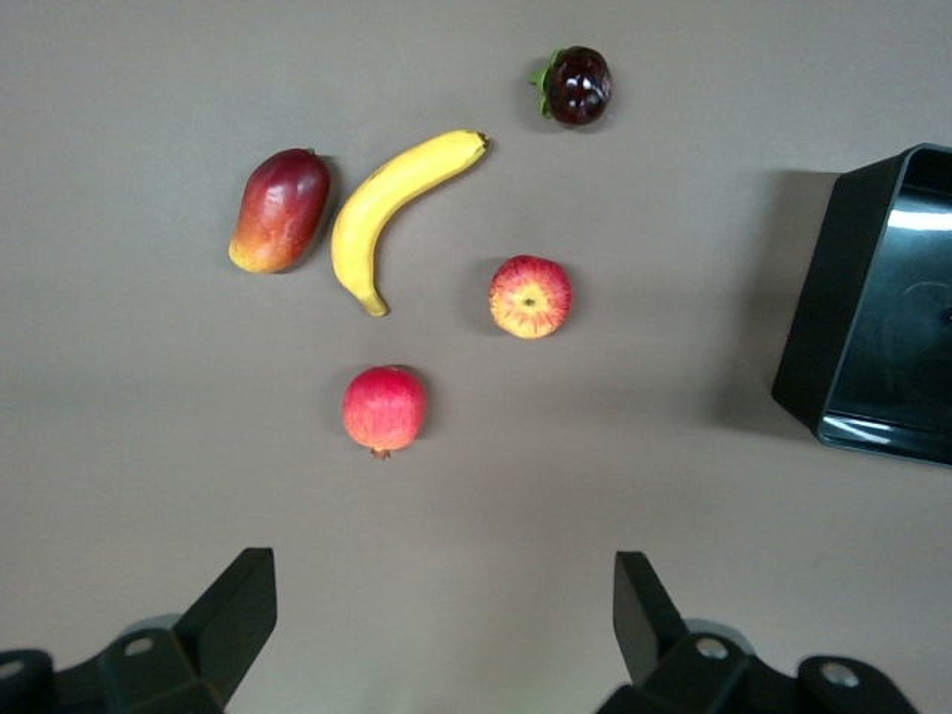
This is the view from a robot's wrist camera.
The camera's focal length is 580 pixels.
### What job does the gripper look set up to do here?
Picking up items and binning them

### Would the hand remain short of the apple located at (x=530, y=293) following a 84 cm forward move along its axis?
no

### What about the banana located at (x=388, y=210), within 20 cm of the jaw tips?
no

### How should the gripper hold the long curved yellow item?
Gently, around its middle

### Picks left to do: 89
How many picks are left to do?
There are 89 picks left to do.

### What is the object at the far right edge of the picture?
A black plastic bin

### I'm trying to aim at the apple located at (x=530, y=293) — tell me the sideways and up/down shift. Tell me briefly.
5.2 cm right and 9.2 cm up should do it.

